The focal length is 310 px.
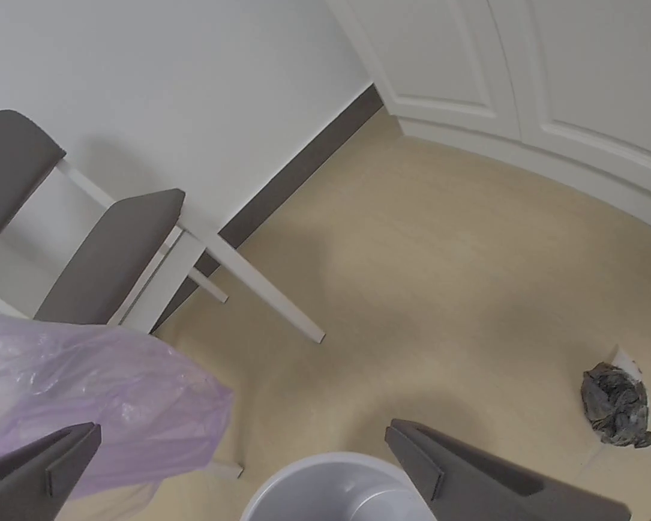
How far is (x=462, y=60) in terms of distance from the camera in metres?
0.541

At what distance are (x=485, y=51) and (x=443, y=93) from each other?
16.9cm

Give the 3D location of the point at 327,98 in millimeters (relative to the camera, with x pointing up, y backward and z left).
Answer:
(524, -969, -25)

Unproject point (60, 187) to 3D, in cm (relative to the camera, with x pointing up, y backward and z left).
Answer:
(21.1, -62.6, 69.6)

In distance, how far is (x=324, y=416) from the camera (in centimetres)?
55.2

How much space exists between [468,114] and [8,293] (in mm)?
1325

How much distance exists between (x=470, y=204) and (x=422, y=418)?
450mm

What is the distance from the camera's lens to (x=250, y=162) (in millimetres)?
921

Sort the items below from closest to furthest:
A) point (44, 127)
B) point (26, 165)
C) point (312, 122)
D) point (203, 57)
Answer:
point (26, 165) < point (44, 127) < point (203, 57) < point (312, 122)

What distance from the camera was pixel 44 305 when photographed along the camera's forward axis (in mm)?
442

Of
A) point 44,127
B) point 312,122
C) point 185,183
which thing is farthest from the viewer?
point 312,122

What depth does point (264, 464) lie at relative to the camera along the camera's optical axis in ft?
1.755

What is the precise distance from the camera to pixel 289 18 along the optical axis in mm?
784

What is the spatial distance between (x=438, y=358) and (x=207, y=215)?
29.56 inches

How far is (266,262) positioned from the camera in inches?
35.53

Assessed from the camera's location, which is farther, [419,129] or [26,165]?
[419,129]

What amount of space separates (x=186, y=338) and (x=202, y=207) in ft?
1.360

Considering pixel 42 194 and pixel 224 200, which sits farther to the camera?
pixel 224 200

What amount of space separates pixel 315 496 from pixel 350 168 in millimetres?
863

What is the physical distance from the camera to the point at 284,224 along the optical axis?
972 mm

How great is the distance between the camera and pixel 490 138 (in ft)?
2.208

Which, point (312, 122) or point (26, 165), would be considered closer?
point (26, 165)

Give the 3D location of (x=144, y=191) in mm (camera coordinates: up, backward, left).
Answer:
(206, -773, 506)
